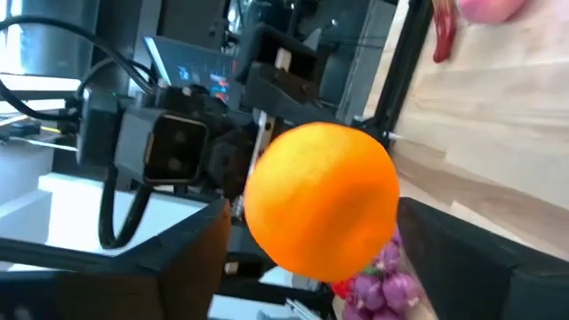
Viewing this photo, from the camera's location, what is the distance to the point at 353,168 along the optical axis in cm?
12.4

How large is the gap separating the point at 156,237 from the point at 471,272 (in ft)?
0.253

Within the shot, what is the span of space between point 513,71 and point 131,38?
3.698 meters

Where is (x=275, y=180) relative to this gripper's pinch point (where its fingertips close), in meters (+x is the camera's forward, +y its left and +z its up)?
(0.020, 0.017, 0.010)

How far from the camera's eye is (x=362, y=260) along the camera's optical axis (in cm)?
13.7

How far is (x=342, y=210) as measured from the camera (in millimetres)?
127

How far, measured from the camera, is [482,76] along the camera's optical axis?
0.389 m

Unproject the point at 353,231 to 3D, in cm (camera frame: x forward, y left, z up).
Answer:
(13.3, -2.9, -3.3)

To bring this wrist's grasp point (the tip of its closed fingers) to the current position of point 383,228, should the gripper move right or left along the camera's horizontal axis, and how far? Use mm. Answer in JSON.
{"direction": "right", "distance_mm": 34}

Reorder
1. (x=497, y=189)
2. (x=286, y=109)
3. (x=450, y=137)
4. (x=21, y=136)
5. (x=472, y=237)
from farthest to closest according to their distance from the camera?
(x=21, y=136)
(x=450, y=137)
(x=497, y=189)
(x=286, y=109)
(x=472, y=237)

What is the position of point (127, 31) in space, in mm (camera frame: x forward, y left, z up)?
(3150, 1796, 1425)

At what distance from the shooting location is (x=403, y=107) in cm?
57.0

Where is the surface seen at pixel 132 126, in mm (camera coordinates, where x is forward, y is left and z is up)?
(198, 109, 23)

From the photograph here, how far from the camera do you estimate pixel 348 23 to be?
132.57 inches

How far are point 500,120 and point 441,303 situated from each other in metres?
0.350

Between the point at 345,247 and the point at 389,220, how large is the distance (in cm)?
2.5

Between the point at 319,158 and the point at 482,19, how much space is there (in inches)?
14.88

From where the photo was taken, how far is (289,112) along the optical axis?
0.202 meters

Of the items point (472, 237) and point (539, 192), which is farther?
point (539, 192)

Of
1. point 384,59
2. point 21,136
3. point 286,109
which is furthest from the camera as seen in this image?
point 21,136

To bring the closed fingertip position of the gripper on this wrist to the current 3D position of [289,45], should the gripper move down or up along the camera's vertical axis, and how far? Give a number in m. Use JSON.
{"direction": "up", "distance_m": 0.102}

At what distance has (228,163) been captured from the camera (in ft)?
0.655

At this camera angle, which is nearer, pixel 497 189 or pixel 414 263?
pixel 414 263

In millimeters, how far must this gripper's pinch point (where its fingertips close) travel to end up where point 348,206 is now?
24

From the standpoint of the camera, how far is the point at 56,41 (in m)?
2.847

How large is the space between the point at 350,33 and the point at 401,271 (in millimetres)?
3455

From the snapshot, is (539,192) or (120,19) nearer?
(539,192)
